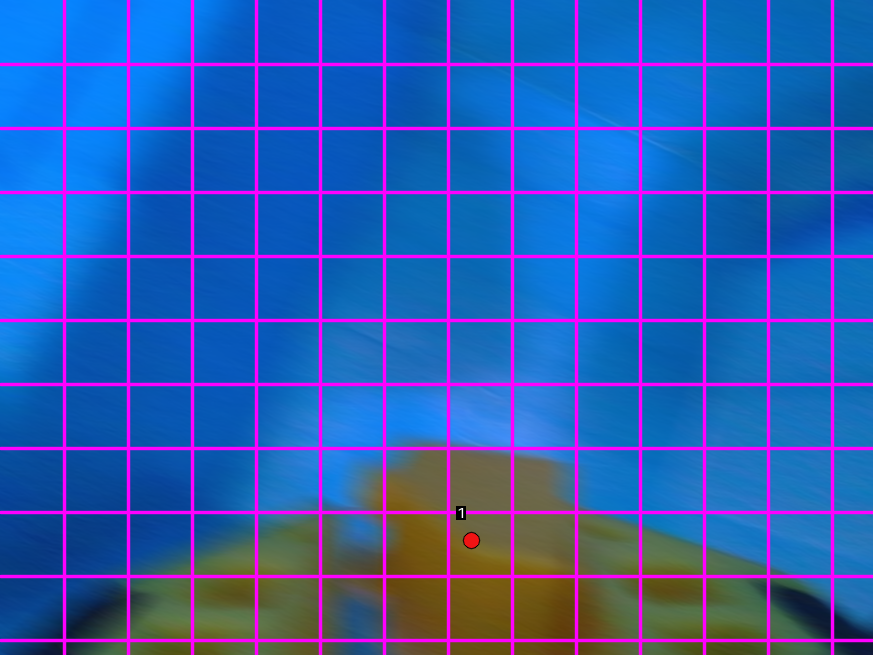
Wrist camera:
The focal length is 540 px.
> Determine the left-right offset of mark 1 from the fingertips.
Right: 0.3 cm
